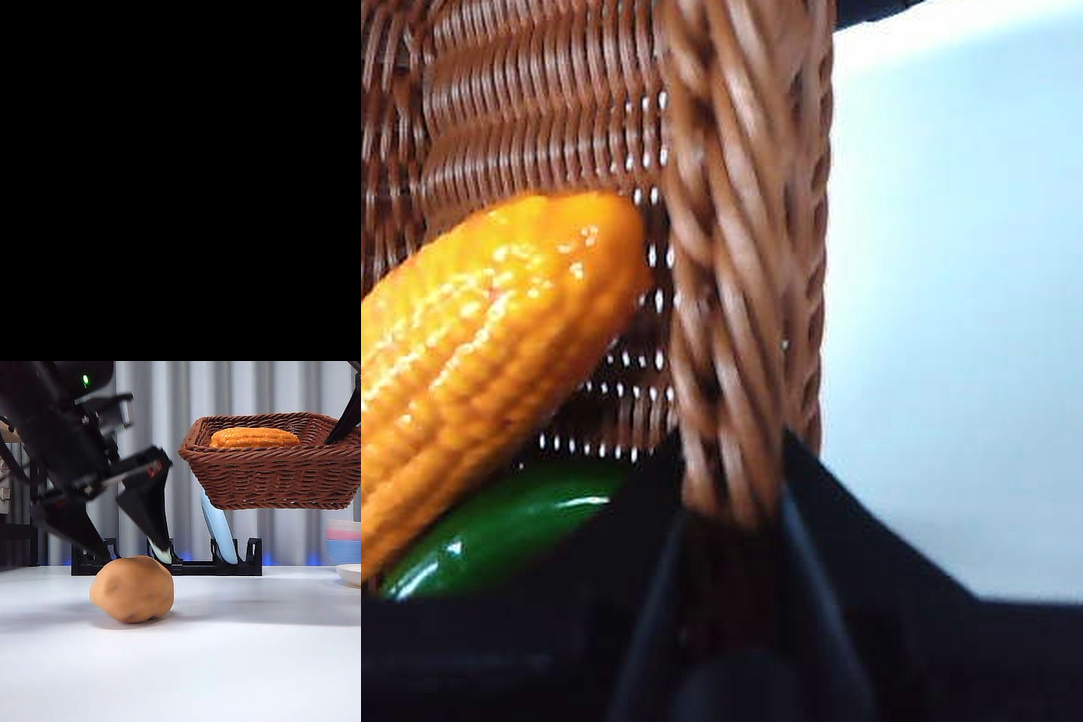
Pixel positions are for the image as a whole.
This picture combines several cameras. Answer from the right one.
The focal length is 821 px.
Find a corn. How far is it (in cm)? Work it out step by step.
Location: (432, 383)
Edges: (363, 301), (504, 458)
Apparent size = sqrt((504 - 363)^2 + (458 - 301)^2) = 211 px
Physical size: about 4.3 cm
Distance from the camera = focal length * physical size / apparent size = 821 * 4.3 / 211 = 16.7 cm
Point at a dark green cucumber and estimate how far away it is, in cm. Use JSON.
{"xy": [499, 527], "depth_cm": 16.0}
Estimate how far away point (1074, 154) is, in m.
0.35
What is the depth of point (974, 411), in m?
0.33
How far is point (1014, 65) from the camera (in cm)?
39.4
